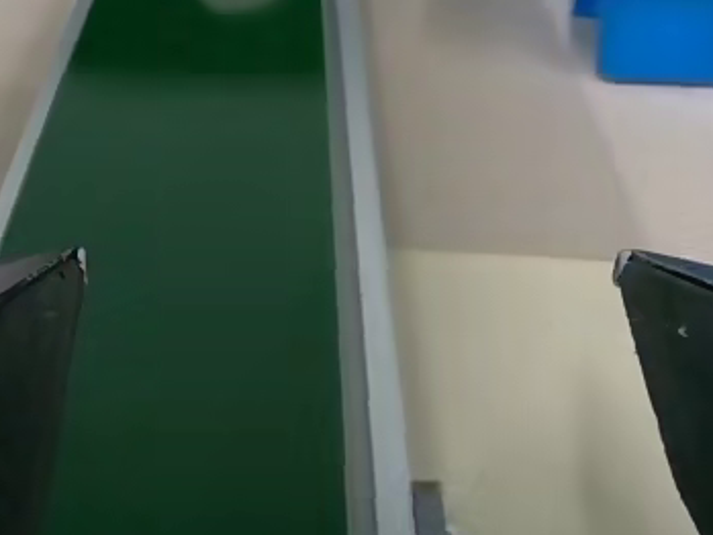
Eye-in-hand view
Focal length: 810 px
**Can you tell how far the surface at (342, 209) is from the camera in centimeters? Leave out the unit.**
18.8

**Can you tell how far the surface at (685, 192) is from the camera in centimeters? Leave out the unit.**
27.7

**Can you tell how far the surface at (707, 72) is from the camera in centimeters? Leave out the unit.**
31.1

